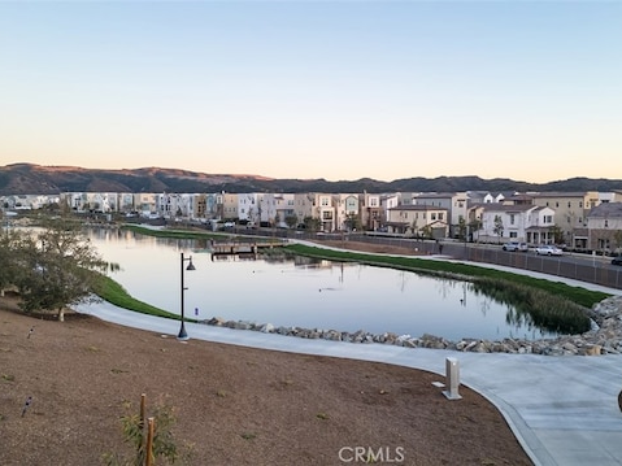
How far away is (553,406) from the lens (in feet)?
40.0

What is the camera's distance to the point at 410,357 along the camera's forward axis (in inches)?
664

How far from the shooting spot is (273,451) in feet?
30.1

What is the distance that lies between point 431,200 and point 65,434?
7239cm

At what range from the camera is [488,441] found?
33.8 ft

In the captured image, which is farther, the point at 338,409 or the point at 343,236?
the point at 343,236

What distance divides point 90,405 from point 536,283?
1168 inches

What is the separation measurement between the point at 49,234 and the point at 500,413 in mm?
16933

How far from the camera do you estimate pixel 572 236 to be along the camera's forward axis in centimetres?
5568

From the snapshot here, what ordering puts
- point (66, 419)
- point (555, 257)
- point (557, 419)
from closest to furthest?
point (66, 419), point (557, 419), point (555, 257)

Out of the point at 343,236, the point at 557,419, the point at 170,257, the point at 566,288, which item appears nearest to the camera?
the point at 557,419

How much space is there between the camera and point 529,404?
12372 millimetres

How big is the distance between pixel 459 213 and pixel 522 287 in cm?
3967

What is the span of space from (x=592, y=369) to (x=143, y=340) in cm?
1338

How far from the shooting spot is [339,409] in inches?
464

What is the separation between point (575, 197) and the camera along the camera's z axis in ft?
192

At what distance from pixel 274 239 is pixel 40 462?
63.4 m

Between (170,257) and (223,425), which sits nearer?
(223,425)

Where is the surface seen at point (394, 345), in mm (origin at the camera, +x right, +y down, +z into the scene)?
(2806, 3808, 18592)

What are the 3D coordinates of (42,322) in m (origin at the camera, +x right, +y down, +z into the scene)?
(-8.93, 2.98, 18.72)

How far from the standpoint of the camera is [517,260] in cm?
4152

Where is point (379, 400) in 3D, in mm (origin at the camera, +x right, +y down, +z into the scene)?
(1591, 3862, 12729)

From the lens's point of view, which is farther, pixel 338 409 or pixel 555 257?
pixel 555 257
